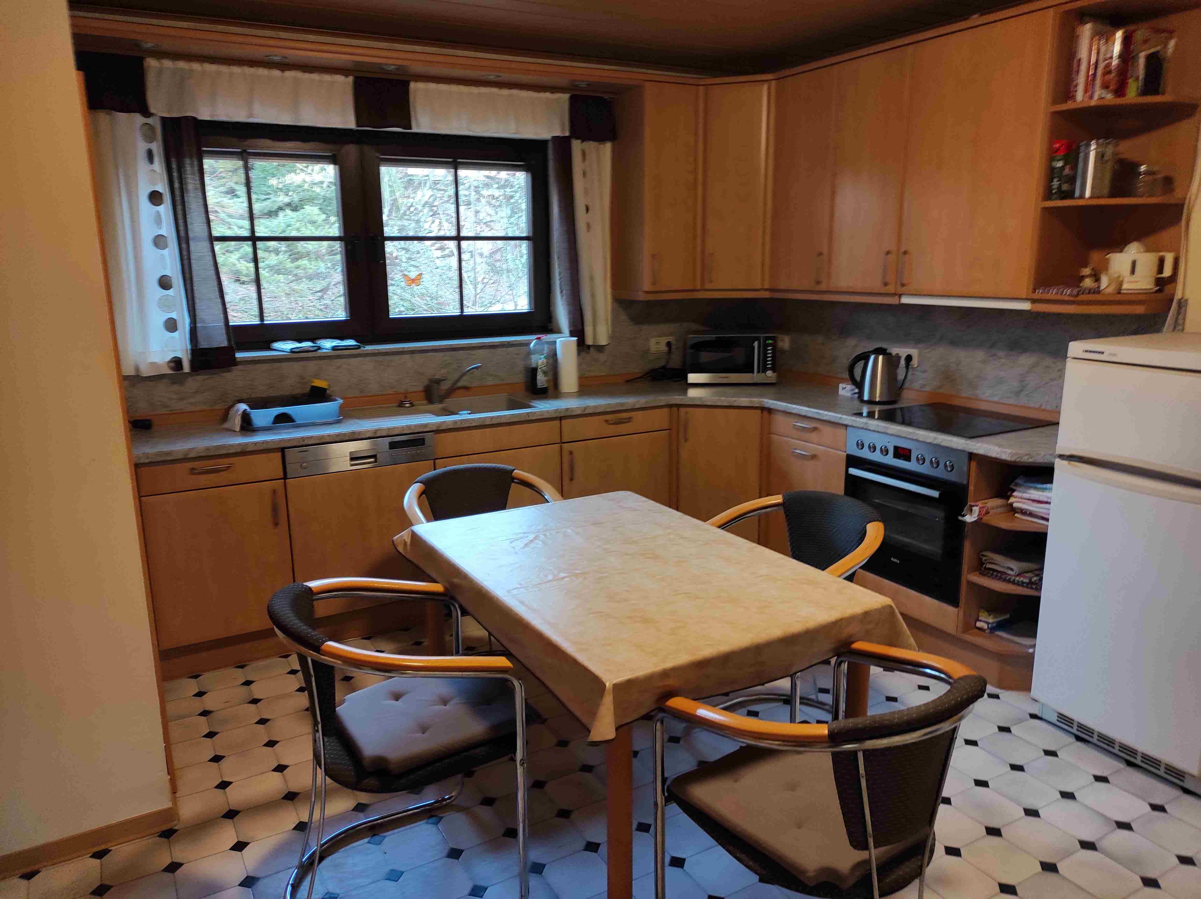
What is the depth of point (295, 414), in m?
3.57
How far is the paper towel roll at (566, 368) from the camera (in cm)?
438.3
